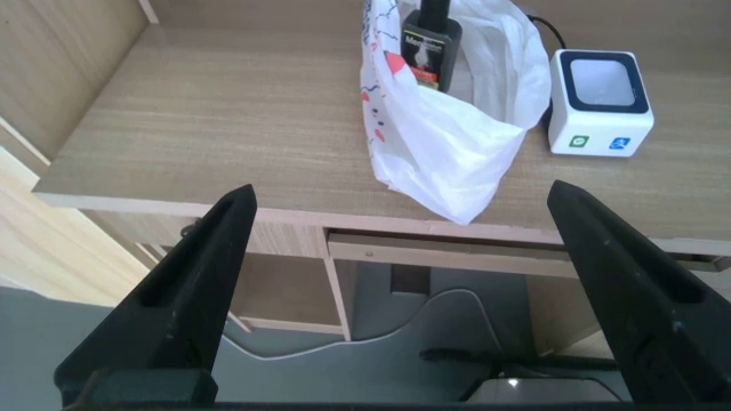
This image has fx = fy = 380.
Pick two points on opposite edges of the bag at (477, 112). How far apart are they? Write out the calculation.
Real span ≈ 17.9 cm
Edge pixels: (363, 112), (543, 112)
Span in the image = 543 - 363 = 180 px
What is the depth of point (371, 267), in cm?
105.9
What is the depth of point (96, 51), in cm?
48.3
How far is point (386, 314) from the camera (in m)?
0.984
